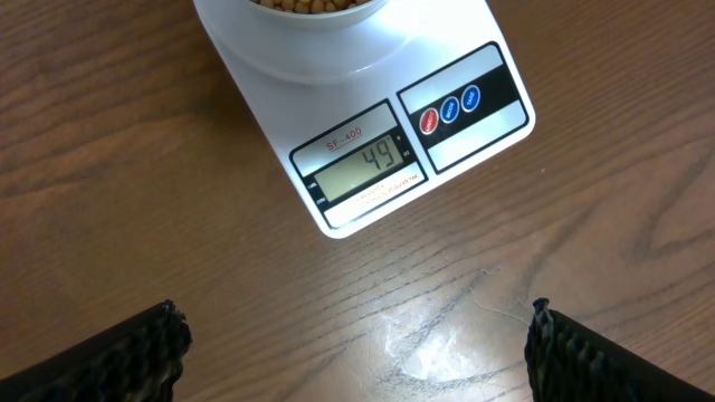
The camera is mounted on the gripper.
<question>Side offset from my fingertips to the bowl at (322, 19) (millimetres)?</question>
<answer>Estimate: 17 millimeters to the left.</answer>
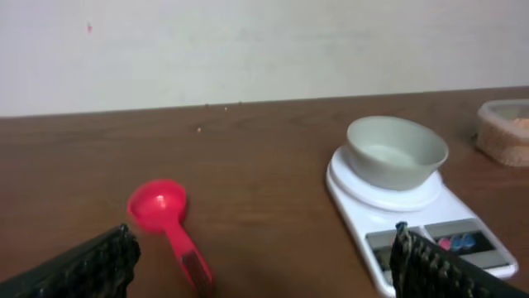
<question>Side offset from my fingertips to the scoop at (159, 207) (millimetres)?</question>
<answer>Estimate: 135 millimeters to the left.</answer>
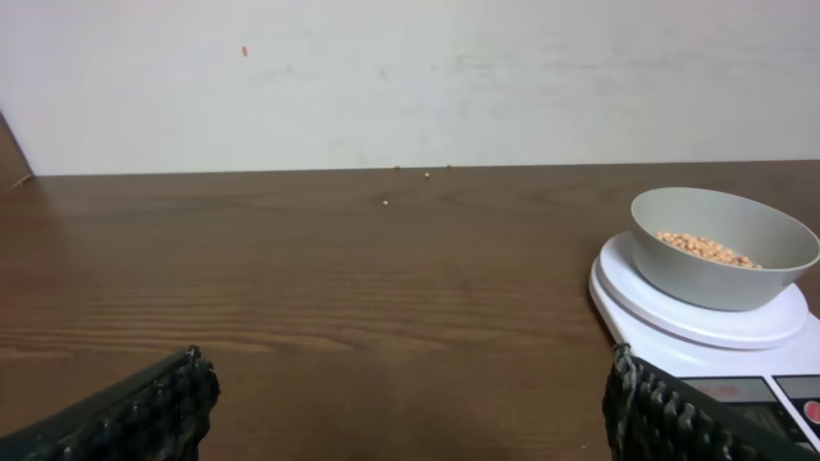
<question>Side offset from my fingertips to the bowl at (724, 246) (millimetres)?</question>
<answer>Estimate: 260 millimeters to the right.</answer>
